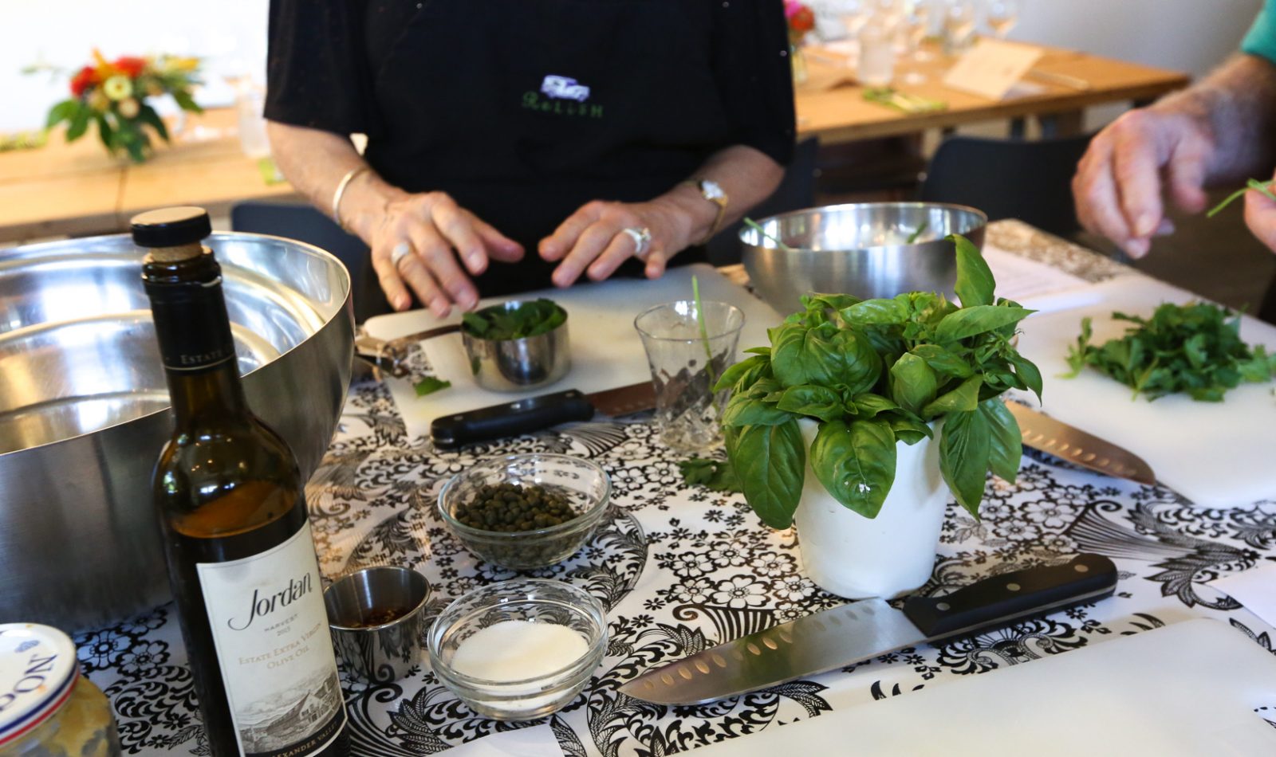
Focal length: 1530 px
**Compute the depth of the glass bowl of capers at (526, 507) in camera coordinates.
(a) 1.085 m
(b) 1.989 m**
(a)

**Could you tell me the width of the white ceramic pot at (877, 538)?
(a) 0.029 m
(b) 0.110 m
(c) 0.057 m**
(b)

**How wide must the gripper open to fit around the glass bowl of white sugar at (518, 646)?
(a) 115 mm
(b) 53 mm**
(a)

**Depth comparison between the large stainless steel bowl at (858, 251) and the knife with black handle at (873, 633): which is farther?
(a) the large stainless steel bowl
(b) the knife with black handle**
(a)

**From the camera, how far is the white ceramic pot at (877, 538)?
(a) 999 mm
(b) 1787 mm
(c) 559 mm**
(a)

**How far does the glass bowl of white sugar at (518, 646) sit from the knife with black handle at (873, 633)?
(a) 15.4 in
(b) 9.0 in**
(b)

